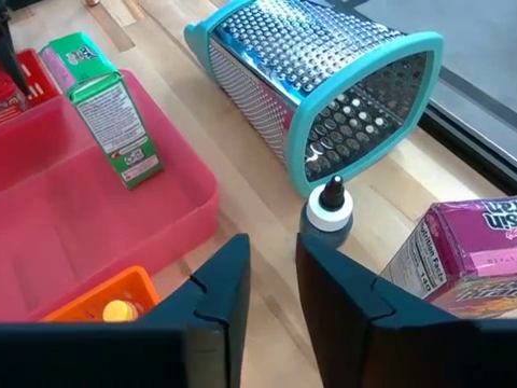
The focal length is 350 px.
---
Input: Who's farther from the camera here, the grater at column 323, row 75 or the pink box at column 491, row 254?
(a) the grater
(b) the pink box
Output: a
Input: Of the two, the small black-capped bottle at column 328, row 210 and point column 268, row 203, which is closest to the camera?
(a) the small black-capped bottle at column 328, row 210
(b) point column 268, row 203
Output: a
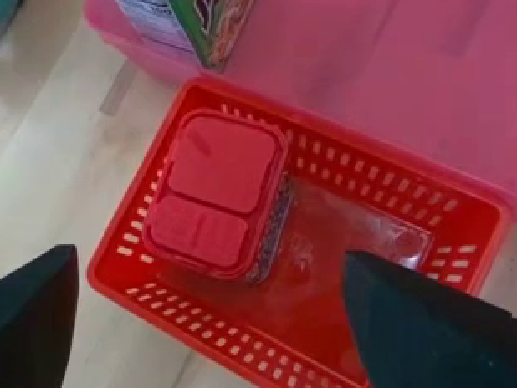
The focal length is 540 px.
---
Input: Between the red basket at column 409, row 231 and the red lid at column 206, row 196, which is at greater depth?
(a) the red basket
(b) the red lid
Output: a
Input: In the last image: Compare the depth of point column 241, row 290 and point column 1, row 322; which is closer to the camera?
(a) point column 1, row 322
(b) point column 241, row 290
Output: a
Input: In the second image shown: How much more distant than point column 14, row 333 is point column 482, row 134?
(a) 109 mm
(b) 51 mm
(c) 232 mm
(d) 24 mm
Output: c
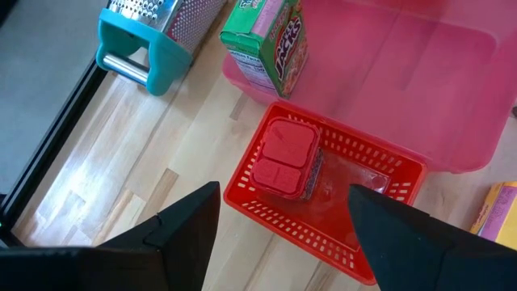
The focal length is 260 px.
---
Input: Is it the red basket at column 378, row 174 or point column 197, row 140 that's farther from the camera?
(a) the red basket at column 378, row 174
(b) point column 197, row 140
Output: b
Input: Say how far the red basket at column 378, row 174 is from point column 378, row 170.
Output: 7 mm.
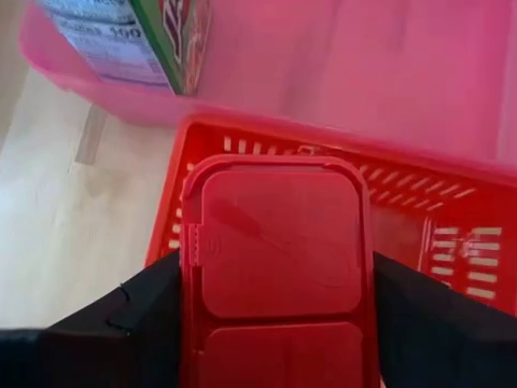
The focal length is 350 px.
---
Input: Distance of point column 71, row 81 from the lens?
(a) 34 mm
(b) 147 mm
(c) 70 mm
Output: b
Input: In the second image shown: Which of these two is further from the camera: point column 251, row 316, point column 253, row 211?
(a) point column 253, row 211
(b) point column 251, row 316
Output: b
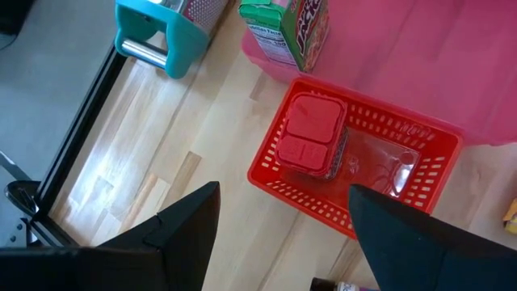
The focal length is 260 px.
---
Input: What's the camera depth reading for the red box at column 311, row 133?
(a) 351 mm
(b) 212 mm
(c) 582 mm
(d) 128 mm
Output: b
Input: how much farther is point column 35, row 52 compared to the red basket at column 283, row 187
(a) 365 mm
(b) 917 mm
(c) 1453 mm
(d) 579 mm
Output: c
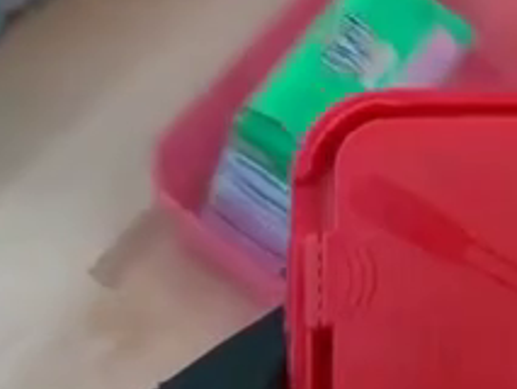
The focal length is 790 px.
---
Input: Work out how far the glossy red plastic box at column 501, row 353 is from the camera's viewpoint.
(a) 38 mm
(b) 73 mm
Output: b
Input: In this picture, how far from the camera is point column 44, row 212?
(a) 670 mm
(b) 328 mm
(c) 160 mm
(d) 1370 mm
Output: b
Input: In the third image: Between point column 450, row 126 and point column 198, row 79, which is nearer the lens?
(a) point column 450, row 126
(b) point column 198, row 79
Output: a
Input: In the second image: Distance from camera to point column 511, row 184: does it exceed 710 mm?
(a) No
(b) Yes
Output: a
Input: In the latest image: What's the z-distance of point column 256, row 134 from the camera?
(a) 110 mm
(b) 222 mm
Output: b
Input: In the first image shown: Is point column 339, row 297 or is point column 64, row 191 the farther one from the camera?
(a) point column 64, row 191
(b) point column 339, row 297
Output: a
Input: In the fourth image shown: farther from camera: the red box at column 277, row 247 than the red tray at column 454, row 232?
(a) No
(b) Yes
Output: a
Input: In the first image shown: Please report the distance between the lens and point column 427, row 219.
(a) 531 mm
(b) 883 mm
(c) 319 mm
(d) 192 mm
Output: d
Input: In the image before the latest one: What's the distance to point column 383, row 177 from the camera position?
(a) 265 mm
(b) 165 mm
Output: a
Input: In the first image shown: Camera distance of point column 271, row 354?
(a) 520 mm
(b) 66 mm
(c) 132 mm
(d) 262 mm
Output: d
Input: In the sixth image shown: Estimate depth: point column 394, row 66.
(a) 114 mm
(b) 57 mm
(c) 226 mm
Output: c
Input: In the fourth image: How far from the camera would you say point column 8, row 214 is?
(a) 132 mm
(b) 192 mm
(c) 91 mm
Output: b
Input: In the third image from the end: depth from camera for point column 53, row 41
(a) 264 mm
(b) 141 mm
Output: b
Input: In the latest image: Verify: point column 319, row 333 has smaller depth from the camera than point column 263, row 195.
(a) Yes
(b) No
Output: a
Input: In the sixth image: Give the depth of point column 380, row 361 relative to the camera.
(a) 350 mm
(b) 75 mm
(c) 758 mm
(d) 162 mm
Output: b
